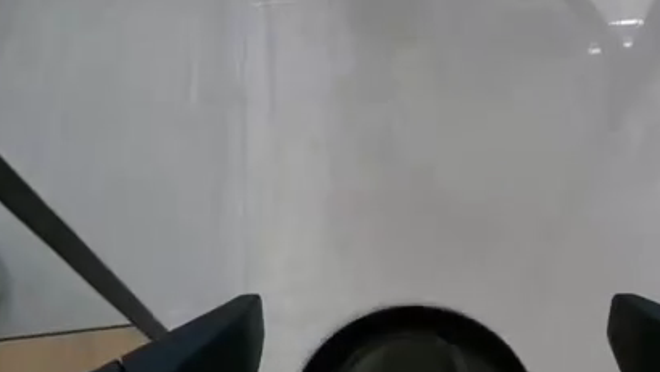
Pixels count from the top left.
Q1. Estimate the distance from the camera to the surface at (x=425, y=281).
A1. 29.2 centimeters.

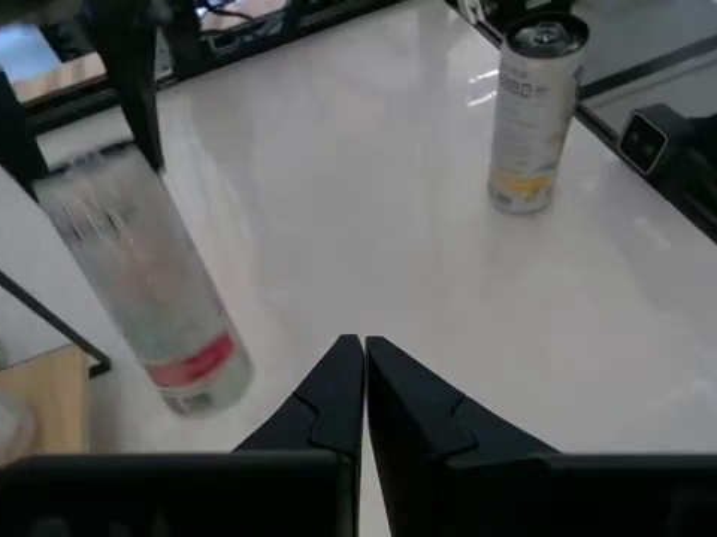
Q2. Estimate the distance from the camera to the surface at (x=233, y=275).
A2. 46.2 centimeters.

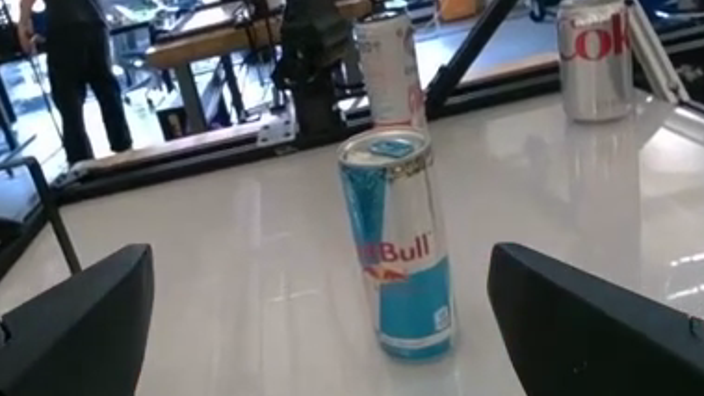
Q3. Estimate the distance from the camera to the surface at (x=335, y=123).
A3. 76.2 centimeters.

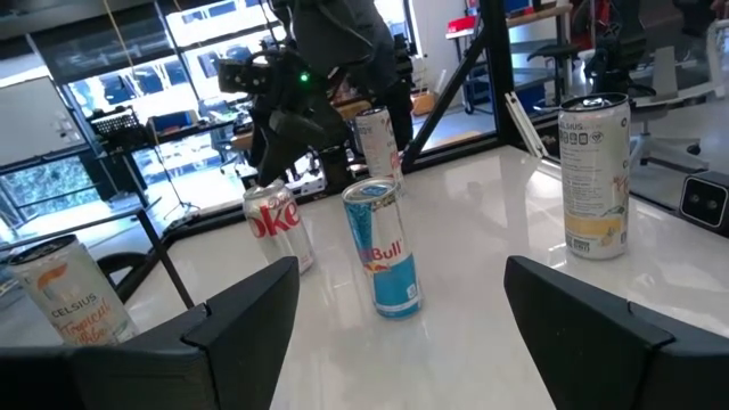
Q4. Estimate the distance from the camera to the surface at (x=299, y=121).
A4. 38.6 centimeters.

